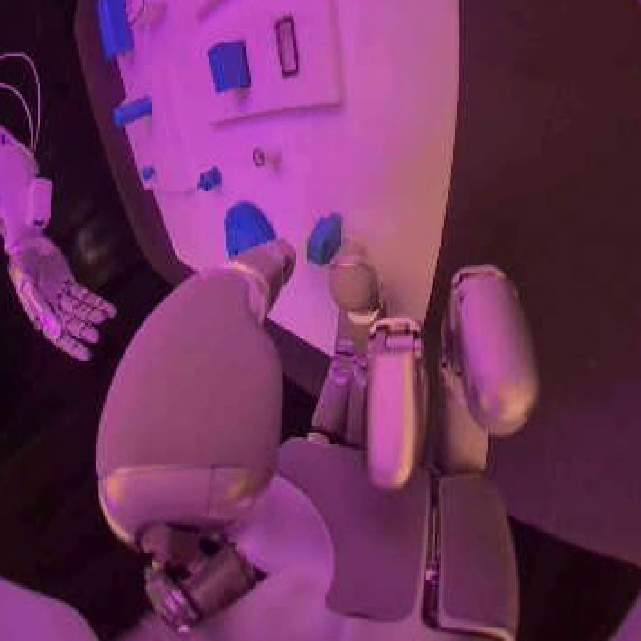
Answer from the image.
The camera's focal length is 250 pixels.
Input: 5 cm: is pixel (437, 94) farther than that from the camera? Write 1 for yes and 0 for no.
Output: 1
Input: So how far away from us is pixel (318, 150) in this picture?
Output: 12.4 cm
Input: How much distance lies between pixel (324, 298) and pixel (327, 83), point to point?
Output: 12.3 cm
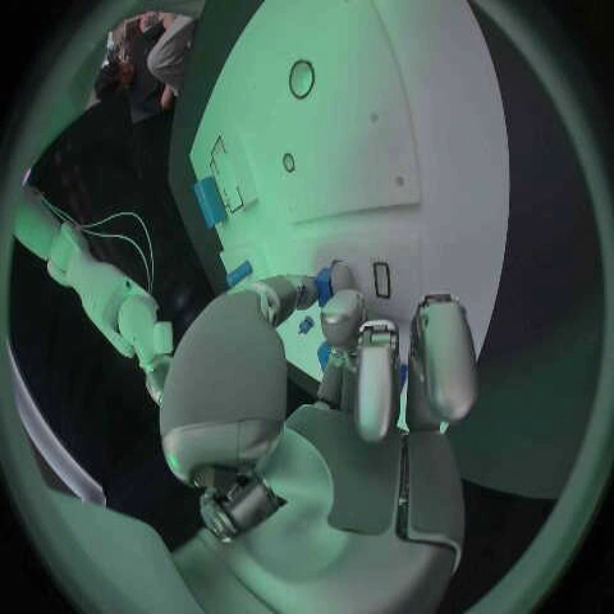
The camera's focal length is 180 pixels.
Input: 5 cm: is pixel (384, 253) farther than that from the camera? Write 1 for yes and 0 for no.
Output: 1
Input: So how far away from us is pixel (242, 133) in this picture?
Output: 13.7 cm
Input: How much distance lies between pixel (384, 253) and pixel (417, 131), point to point?
Output: 6.5 cm
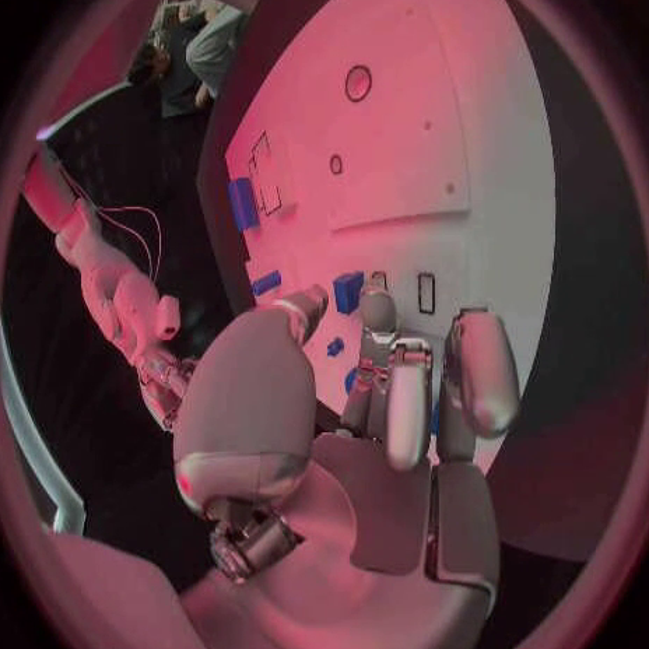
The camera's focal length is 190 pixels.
Input: 4 cm: is pixel (390, 120) farther than that from the camera? Write 1 for yes and 0 for no.
Output: 1
Input: So how far away from us is pixel (423, 200) in this picture?
Output: 9.4 cm
Input: How much distance lies between pixel (364, 143) and pixel (414, 276), point to point?
Output: 8.1 cm
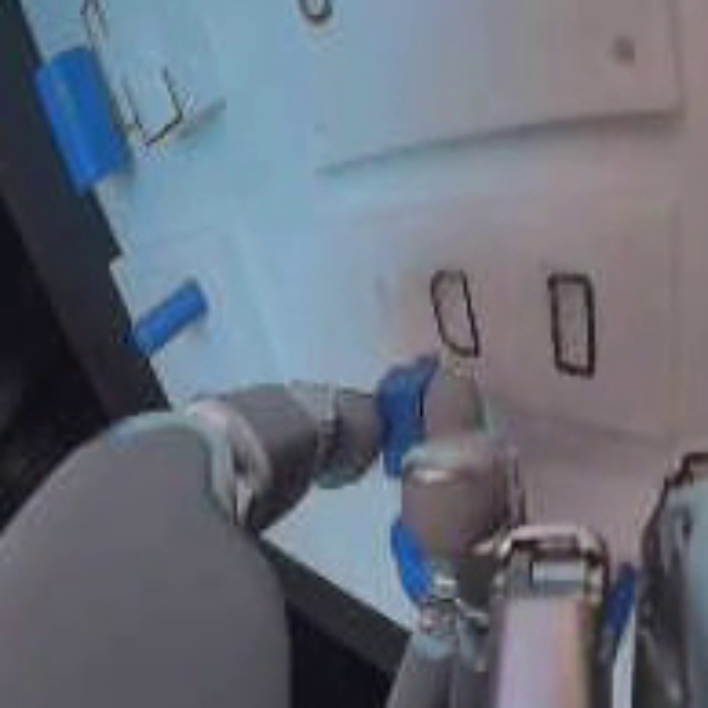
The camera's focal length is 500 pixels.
Input: 7 cm: is pixel (644, 228) farther than that from the camera? Write 1 for yes and 0 for no.
Output: 1
Input: So how far away from us is pixel (239, 249) in this picture?
Output: 22.6 cm
Input: How much distance lies between pixel (629, 118) and pixel (662, 1), point to point?
Output: 2.3 cm
